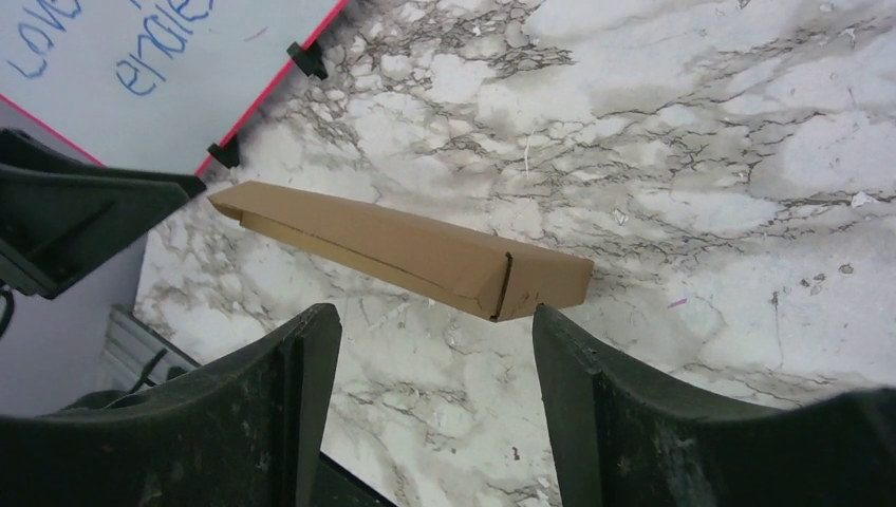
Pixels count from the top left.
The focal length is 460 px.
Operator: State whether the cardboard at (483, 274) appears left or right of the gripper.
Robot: Right, judging by the image.
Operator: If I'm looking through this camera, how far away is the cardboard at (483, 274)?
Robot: Looks like 19.3 cm.
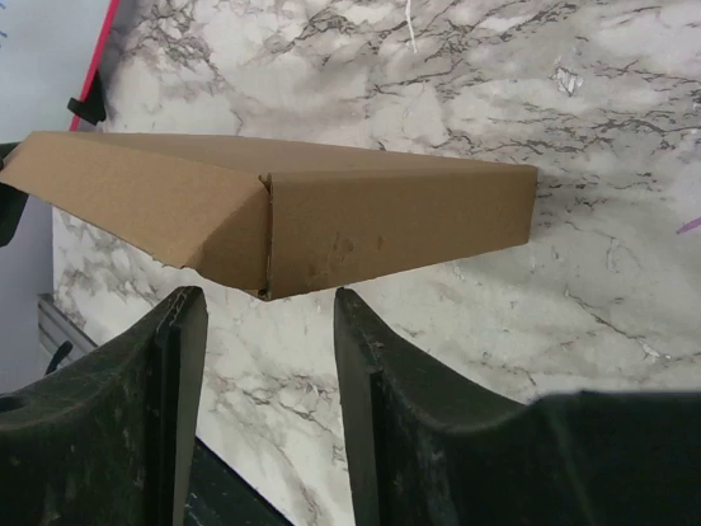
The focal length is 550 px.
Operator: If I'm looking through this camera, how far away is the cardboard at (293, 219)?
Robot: Looks like 13.5 cm.
